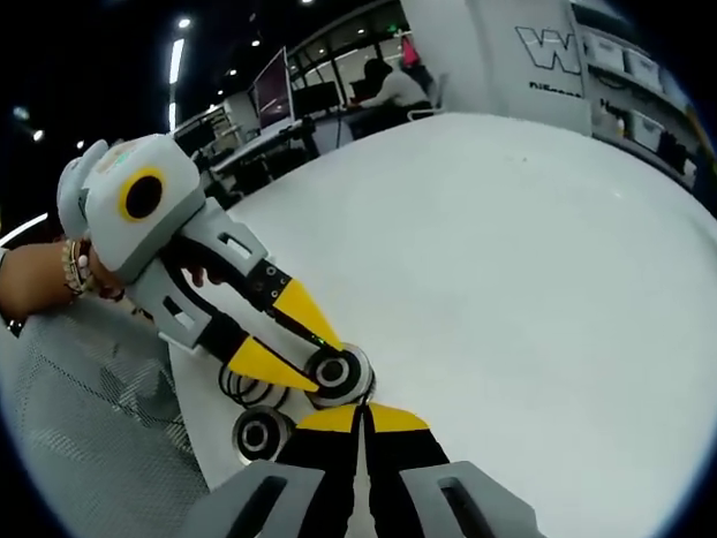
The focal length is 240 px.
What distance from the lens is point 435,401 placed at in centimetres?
11.6

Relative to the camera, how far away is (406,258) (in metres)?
0.21

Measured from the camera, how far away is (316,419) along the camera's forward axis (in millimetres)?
79

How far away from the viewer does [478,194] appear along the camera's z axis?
0.27 m

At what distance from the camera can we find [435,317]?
6.25 inches

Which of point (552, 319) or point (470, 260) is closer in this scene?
point (552, 319)

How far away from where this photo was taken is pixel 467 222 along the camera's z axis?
0.23 meters

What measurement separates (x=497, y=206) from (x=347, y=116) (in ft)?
6.21

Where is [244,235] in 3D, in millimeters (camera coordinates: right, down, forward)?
(-69, -21, 137)

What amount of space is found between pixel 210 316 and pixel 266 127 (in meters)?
0.82

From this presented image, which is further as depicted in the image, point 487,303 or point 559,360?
point 487,303

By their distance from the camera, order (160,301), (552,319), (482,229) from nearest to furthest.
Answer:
1. (160,301)
2. (552,319)
3. (482,229)

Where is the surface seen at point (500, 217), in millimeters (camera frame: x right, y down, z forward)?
(150, -57, 223)

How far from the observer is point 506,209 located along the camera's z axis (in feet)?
0.76

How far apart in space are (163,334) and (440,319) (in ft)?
0.57

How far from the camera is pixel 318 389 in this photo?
121 mm

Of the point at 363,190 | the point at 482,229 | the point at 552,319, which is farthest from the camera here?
the point at 363,190

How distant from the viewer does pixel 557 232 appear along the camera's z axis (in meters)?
0.18

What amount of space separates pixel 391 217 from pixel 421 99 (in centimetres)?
200.5

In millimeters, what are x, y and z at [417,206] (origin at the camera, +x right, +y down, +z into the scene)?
(69, -74, 275)

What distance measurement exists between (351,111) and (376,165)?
1.75 m

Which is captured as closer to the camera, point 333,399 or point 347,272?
point 333,399

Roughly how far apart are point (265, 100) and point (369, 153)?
1.547 feet
